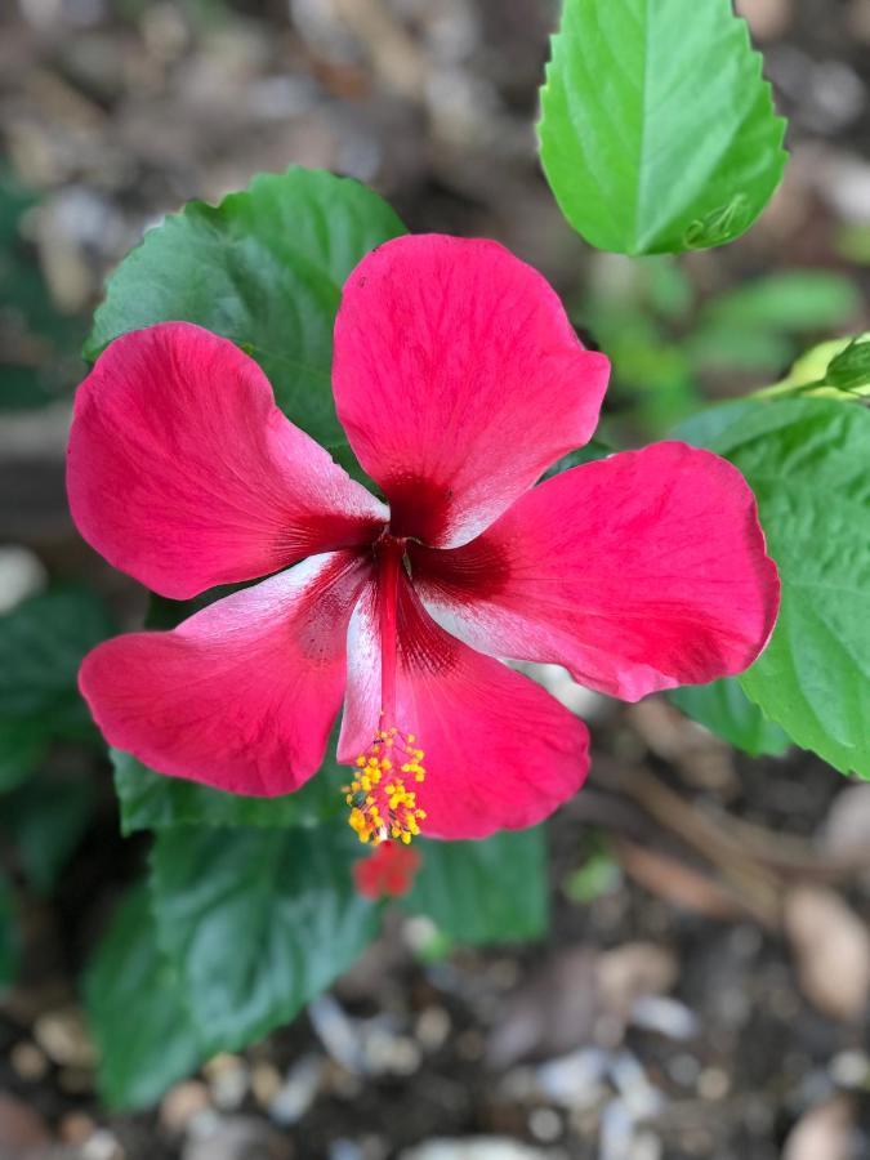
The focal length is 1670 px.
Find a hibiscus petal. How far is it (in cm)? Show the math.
Location: (618, 574)
Edges: (419, 589), (772, 561)
Size in the image = √((772 − 419)² + (589 − 561)²) = 354 px
Physical size ≈ 5.9 cm
Distance = focal length × physical size ÷ size in the image = 1670 × 5.9 ÷ 354 = 27.8 cm
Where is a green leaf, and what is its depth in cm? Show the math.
Location: (258, 279)
Edges: (98, 312), (402, 232)
Size in the image = √((402 − 98)² + (312 − 232)²) = 314 px
Physical size ≈ 5.8 cm
Distance = focal length × physical size ÷ size in the image = 1670 × 5.8 ÷ 314 = 30.8 cm
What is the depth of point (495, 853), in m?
0.458
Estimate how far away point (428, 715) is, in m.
0.304
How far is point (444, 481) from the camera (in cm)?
28.6
